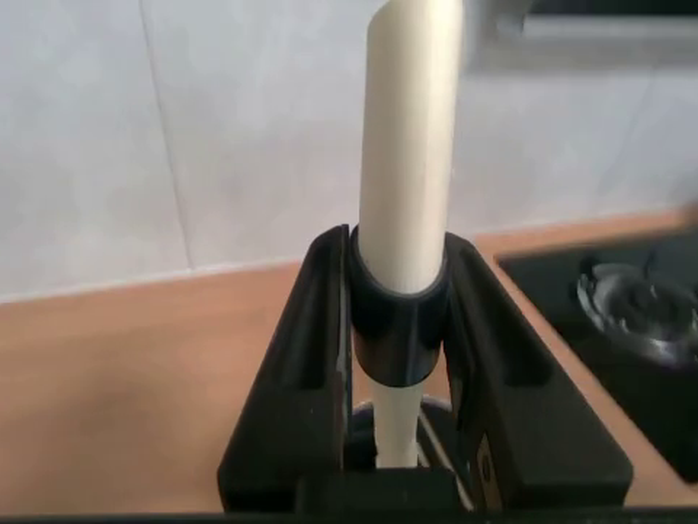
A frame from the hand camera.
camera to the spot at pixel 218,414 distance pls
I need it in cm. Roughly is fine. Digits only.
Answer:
53
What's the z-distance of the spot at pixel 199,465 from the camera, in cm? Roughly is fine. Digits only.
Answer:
48
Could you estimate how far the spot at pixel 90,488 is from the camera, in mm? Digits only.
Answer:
454
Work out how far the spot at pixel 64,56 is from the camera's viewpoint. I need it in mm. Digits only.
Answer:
523
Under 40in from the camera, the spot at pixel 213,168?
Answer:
Yes.
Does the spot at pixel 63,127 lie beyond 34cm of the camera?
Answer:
Yes.
